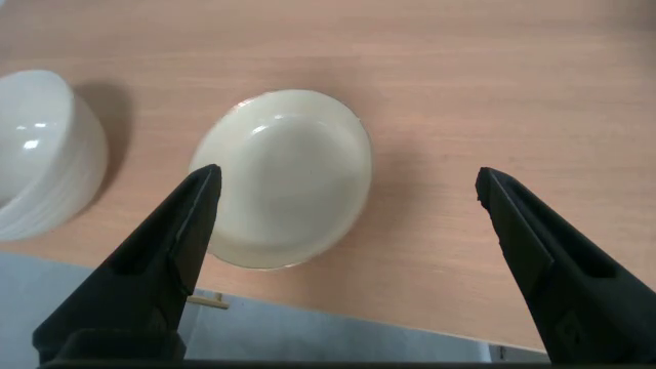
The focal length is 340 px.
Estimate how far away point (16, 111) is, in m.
0.297
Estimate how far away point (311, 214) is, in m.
0.239
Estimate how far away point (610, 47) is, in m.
0.252
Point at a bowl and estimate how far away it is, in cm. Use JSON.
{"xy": [74, 153], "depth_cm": 25.6}
